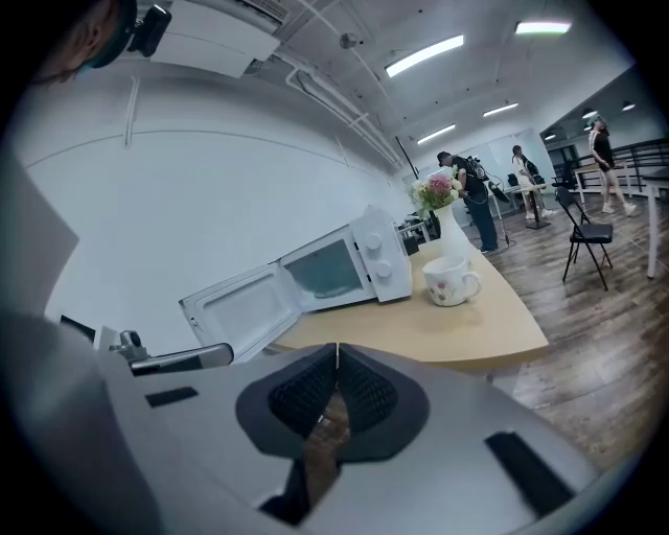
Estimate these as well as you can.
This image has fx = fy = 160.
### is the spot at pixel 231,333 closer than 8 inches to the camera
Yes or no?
no

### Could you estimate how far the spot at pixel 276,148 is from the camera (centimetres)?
Roughly 127.2 centimetres.

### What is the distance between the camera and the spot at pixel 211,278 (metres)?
0.710 metres, roughly.

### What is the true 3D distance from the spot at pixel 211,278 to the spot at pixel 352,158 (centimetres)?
That's roughly 304.6 centimetres.

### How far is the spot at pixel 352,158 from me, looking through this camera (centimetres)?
Roughly 265.5 centimetres from the viewpoint.

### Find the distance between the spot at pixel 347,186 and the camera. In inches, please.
That's 84.6 inches.

